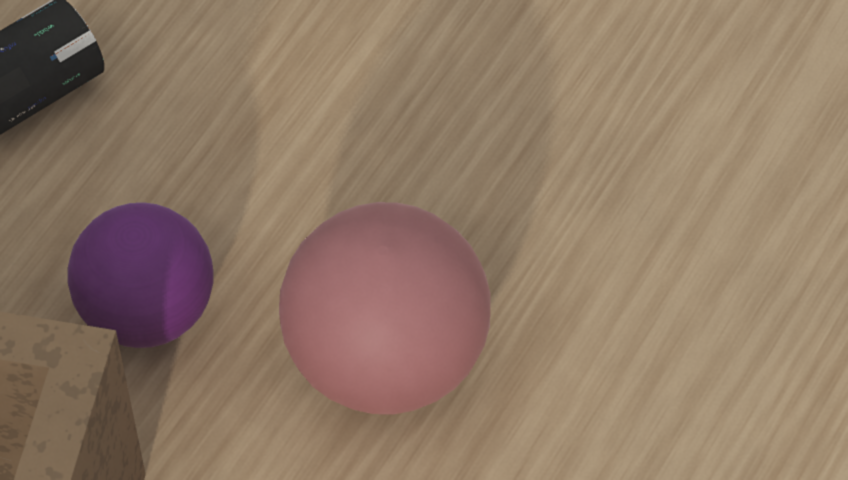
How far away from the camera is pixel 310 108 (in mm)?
751

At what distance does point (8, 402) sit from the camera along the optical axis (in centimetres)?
63.6

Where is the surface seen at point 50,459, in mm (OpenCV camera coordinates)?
(-89, 52, 602)

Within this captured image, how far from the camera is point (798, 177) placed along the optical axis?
2.416 ft

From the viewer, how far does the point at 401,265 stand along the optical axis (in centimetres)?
65.4

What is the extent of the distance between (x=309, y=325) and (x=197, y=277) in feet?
0.139

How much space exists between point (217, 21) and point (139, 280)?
122 mm

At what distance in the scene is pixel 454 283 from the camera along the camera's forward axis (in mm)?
659

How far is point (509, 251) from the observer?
72.3cm

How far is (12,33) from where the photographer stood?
0.735 meters

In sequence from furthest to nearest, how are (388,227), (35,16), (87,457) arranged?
(35,16) → (388,227) → (87,457)

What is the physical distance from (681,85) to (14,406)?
23.2 cm

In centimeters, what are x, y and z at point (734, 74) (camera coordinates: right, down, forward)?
(9.3, -4.9, 75.7)

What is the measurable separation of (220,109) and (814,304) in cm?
18.3

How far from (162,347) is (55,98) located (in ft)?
0.285

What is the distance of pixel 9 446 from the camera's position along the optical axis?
656mm

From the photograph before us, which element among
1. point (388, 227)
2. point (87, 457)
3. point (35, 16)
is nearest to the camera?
point (87, 457)

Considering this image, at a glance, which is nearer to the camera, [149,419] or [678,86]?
[149,419]

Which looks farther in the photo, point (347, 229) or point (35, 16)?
point (35, 16)

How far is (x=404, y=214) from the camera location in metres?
0.667

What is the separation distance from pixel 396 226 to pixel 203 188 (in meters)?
0.094

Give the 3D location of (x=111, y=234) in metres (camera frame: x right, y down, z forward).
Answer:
(-0.084, -0.001, 0.680)

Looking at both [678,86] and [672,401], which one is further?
[678,86]
